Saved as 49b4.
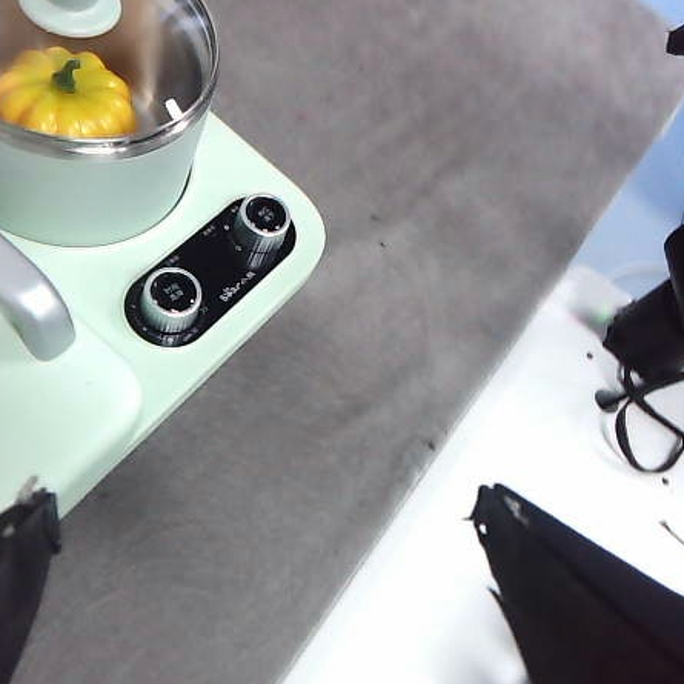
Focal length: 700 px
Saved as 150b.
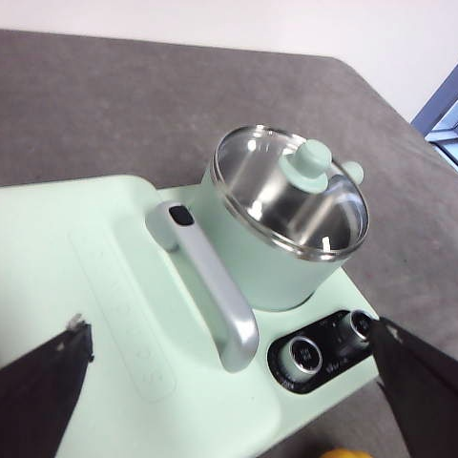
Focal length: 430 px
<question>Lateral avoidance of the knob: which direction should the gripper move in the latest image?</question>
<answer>left</answer>
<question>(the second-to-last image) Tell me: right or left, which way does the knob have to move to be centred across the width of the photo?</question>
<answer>right</answer>
